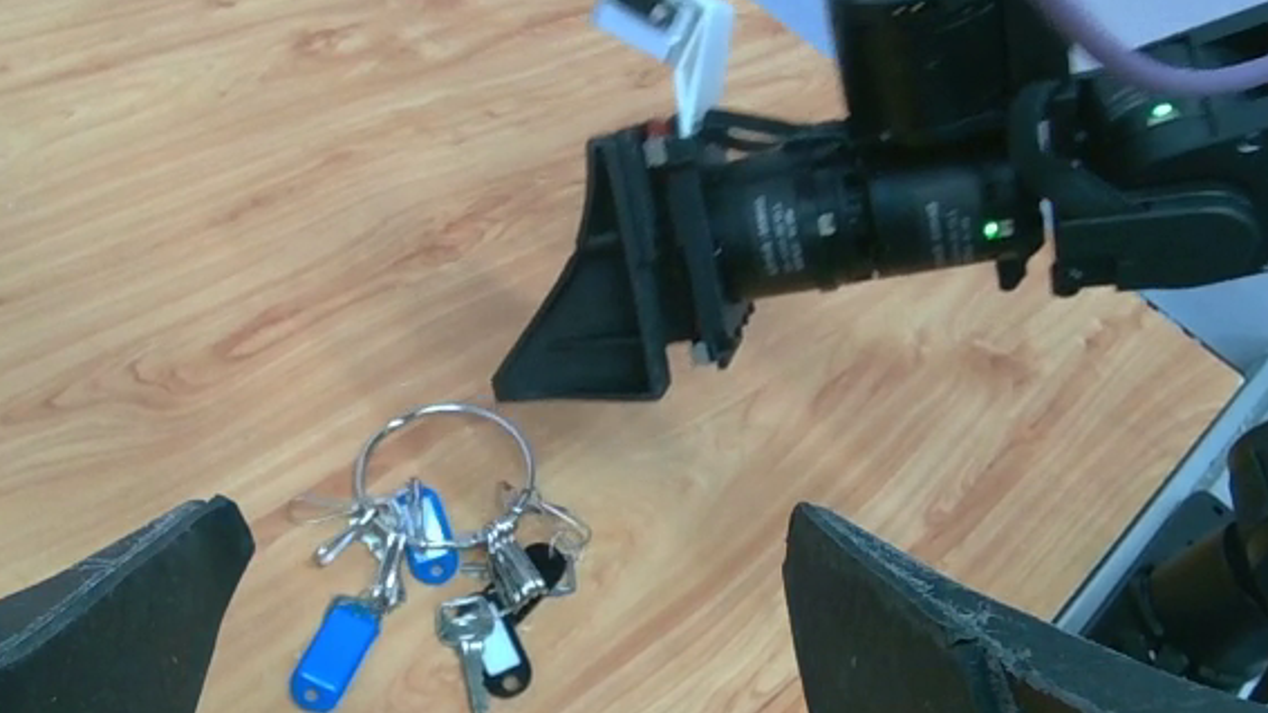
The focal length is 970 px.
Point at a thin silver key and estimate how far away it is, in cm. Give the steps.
Position in the image: (464, 617)
Edge pixels: (468, 597), (468, 705)
Apparent size = 705 - 597 = 108 px
Physical size ~ 4.5 cm
Depth = focal length * physical size / apparent size = 970 * 4.5 / 108 = 40.4 cm
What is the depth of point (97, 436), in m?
0.44
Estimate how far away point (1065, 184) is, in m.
0.30
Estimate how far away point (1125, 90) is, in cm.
29.1
